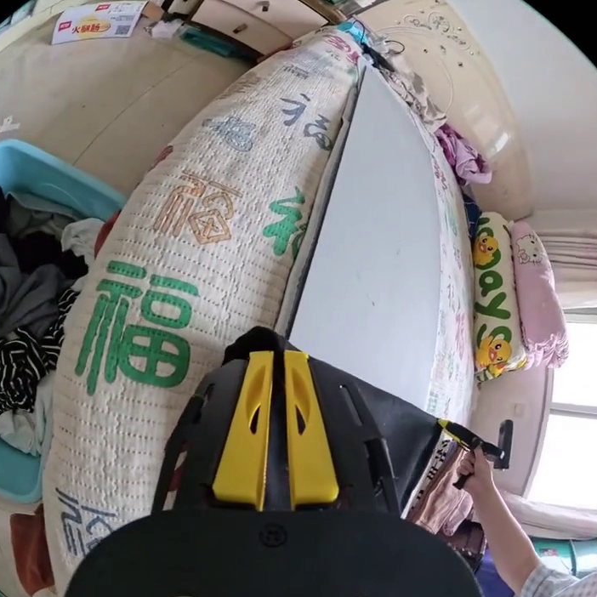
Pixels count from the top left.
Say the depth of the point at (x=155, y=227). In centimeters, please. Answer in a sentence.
The camera is 19.9 centimetres from the point at (x=155, y=227).
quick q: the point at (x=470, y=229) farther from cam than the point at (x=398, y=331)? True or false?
True
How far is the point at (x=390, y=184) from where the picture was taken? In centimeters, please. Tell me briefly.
49.5 centimetres, roughly.
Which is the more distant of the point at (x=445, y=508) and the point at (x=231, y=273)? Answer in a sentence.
The point at (x=445, y=508) is the more distant one.
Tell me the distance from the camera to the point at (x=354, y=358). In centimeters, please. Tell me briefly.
Approximately 32.4 centimetres.
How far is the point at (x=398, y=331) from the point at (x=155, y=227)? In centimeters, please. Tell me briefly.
Around 41.5 centimetres.
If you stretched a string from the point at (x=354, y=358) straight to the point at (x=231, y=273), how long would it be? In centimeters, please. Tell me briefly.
About 20.2 centimetres apart.
